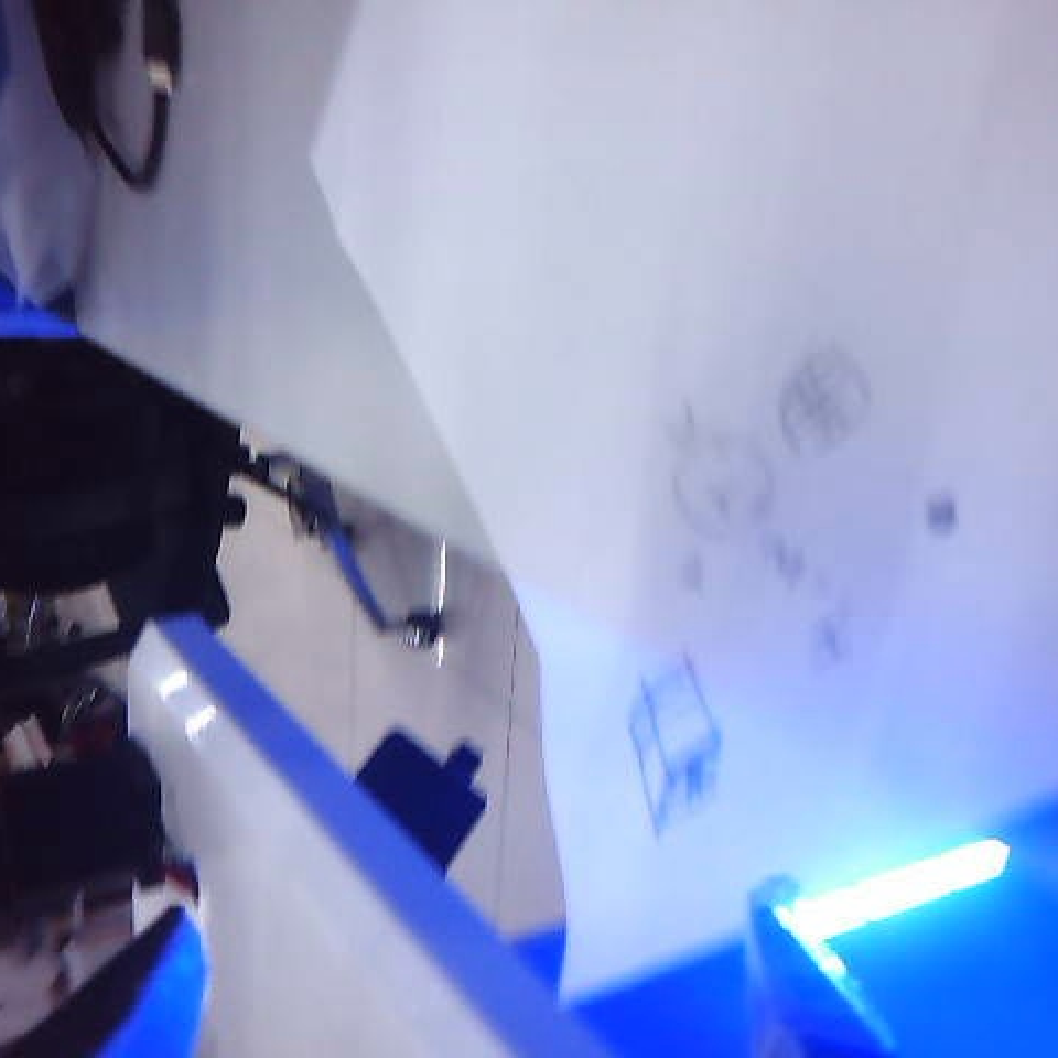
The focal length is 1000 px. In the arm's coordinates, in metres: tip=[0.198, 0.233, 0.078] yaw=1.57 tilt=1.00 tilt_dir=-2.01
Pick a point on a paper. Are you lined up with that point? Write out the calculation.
Paper: pixel (825, 329)
Going straight down, the gripper lands at: (884, 768)
Gap right in the image: about -0.013 m
Gap up in the image: about 0.055 m
Image right, in the arm's axes = (cos(yaw), sin(yaw)) = (cos(1.57), sin(1.57)) = (0.001, 1.000)
Image up, in the arm's axes = (-sin(yaw), cos(yaw)) = (-1.000, 0.001)
Move = gap right * image right + gap up * image up = -0.013 * (0.001, 1.000) + 0.055 * (-1.000, 0.001) = (-0.055, -0.013) m
Goal = tip + move = (0.198, 0.233) + (-0.055, -0.013) = (0.143, 0.220) m
Distance to move = sqrt((-0.055)^2 + (-0.013)^2) = 0.057 m
Lined up (within 0.02 m)? 0.057 >= 0.02, so no
